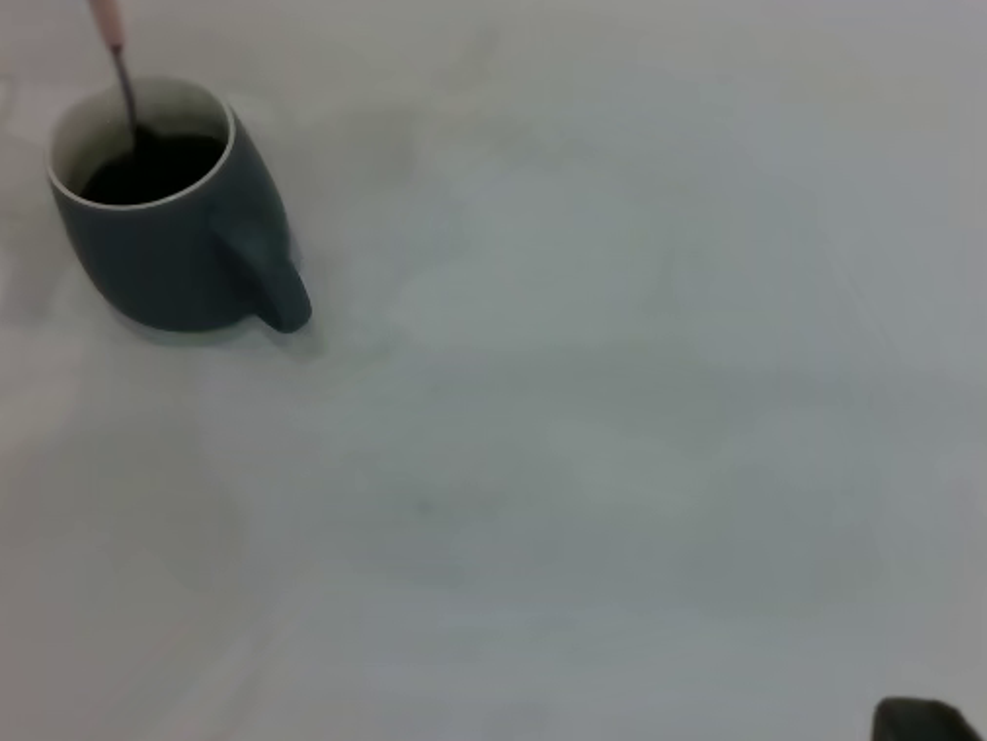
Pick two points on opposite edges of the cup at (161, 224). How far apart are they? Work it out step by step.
Real span ≈ 9.1 cm
Edge pixels: (79, 256), (272, 183)
Apparent span = √((272 − 79)² + (256 − 183)²) = 206 px
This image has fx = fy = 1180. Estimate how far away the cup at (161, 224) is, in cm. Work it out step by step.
Depth = focal length × real span / apparent span = 1180 × 9.1 / 206 = 52.1 cm
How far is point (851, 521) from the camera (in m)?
0.527
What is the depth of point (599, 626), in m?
0.503
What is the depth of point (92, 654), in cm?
49.7
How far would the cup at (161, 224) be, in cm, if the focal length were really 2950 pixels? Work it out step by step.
Depth = focal length × real span / apparent span = 2950 × 9.1 / 206 = 130.3 cm
